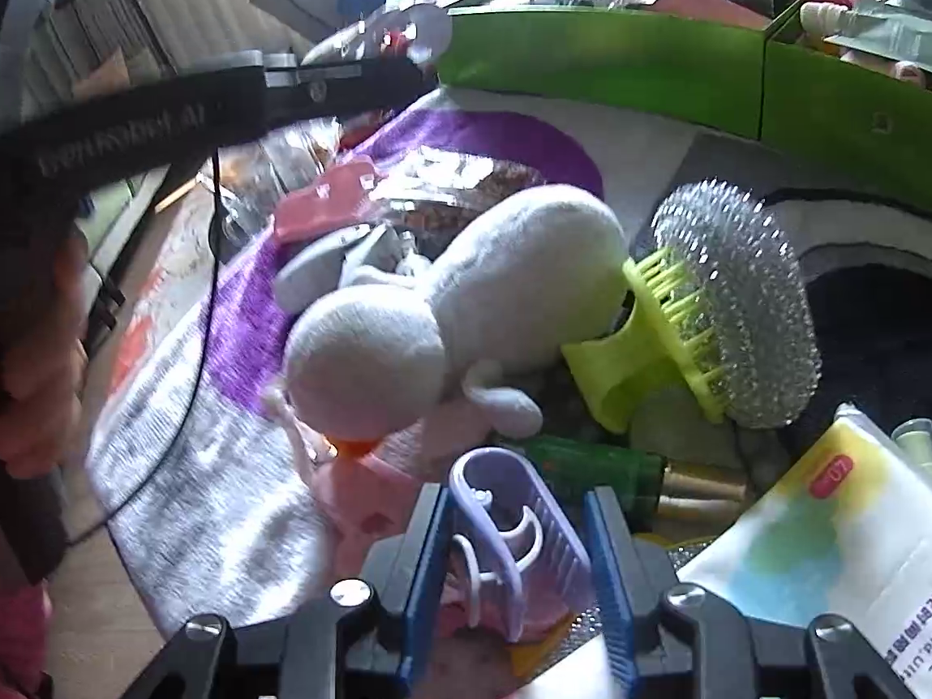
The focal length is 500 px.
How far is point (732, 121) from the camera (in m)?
0.250
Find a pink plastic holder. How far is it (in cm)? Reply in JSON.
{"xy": [334, 203], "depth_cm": 26.3}
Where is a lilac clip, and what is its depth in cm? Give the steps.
Location: (518, 546)
Opposite edges: (460, 553), (573, 528)
Apparent size = √((573 − 460)² + (553 − 528)²) = 116 px
Physical size ≈ 2.6 cm
Distance = focal length × physical size ÷ apparent size = 500 × 2.6 ÷ 116 = 11.2 cm
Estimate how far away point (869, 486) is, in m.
0.100
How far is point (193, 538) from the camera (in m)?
0.168
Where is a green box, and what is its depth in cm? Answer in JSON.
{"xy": [631, 60], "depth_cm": 25.7}
